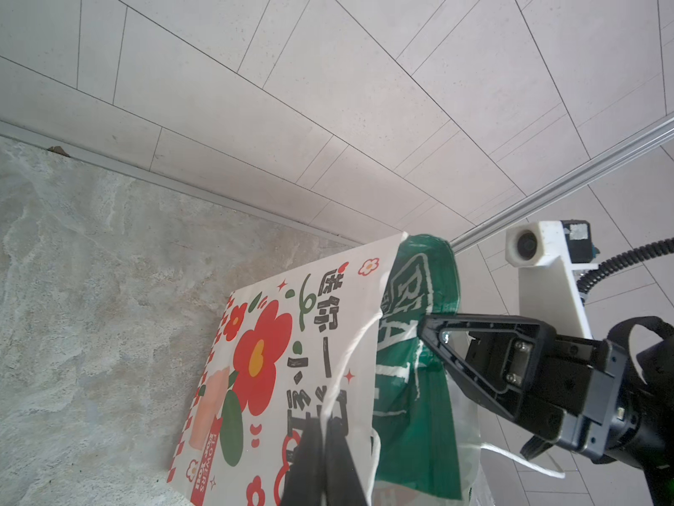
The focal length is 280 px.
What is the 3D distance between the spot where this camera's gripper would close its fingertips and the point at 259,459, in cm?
8.5

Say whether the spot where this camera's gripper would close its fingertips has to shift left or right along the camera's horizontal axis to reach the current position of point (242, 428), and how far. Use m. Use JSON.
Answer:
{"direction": "left", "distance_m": 0.055}

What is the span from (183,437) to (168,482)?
0.167 ft

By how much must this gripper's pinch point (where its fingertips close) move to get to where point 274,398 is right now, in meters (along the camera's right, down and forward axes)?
(-0.031, 0.025, 0.070)

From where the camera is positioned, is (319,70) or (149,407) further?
(319,70)

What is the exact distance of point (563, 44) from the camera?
1.481 ft

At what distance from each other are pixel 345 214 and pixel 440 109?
282mm

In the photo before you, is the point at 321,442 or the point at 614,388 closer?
the point at 321,442

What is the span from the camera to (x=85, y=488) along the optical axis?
0.793 feet

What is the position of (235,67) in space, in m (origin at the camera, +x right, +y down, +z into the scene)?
(-0.134, -0.225, 0.374)

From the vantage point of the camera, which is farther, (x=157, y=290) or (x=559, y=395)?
(x=157, y=290)

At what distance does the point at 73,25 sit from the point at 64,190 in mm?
174

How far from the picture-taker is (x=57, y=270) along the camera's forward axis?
30.4 cm

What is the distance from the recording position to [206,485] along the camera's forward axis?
0.186 metres

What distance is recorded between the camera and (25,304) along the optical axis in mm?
273

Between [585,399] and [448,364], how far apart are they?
7.6cm

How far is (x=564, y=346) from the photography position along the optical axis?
0.677 feet

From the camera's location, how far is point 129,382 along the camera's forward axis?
0.301m

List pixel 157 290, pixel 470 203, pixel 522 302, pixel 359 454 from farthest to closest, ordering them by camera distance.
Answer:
pixel 470 203
pixel 157 290
pixel 522 302
pixel 359 454

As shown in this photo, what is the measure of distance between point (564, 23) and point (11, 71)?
27.78 inches

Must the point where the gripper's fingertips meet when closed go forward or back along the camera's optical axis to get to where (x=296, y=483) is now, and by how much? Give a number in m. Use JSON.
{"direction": "back", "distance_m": 0.029}

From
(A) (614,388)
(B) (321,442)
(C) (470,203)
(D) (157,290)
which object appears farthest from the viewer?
(C) (470,203)

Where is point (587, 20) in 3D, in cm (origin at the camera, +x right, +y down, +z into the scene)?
(34.5, -29.8, 43.1)

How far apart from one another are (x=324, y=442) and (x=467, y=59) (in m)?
0.512

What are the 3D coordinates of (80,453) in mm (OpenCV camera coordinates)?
(-251, 183, 250)

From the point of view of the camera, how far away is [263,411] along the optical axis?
0.164 meters

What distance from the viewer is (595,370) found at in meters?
0.180
